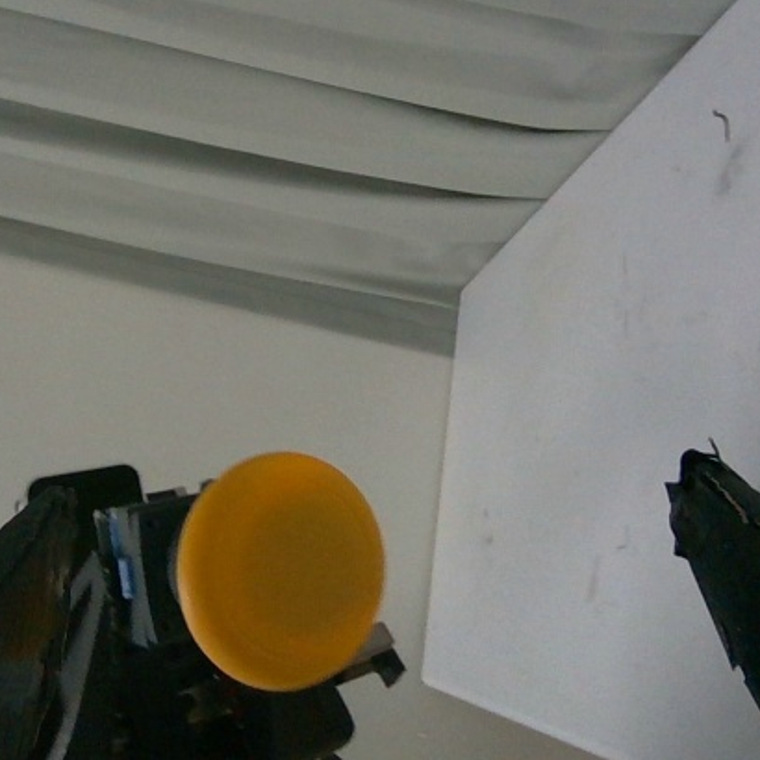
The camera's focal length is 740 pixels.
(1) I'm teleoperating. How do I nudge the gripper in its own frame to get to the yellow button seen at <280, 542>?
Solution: 9 mm to the left, 21 mm down, 10 mm forward
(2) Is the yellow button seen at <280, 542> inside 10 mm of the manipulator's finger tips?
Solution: no
